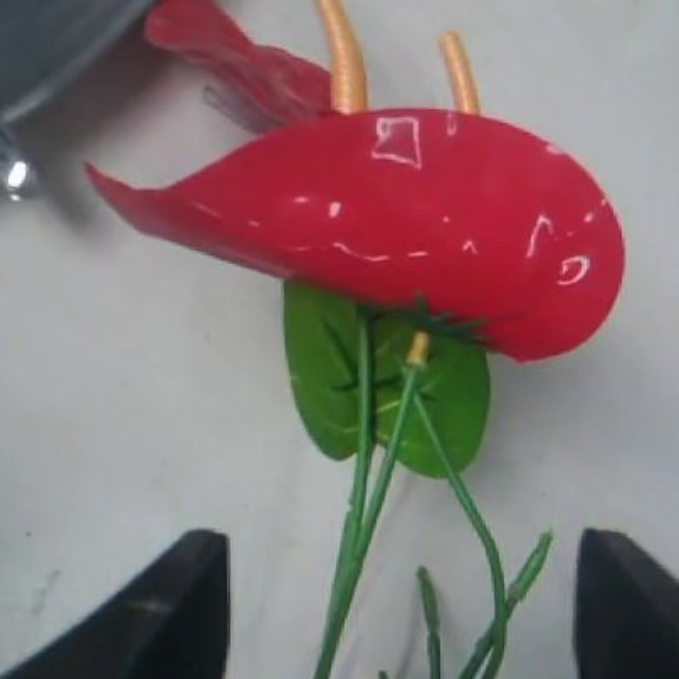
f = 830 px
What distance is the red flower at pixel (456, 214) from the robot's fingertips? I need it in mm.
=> 74 mm
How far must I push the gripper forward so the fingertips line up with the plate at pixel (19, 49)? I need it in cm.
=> 11.4 cm
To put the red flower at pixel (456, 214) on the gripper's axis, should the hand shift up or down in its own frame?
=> Up
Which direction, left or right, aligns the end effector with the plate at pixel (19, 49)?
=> Left
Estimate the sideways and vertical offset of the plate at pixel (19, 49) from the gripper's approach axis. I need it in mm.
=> Left 92 mm; up 73 mm
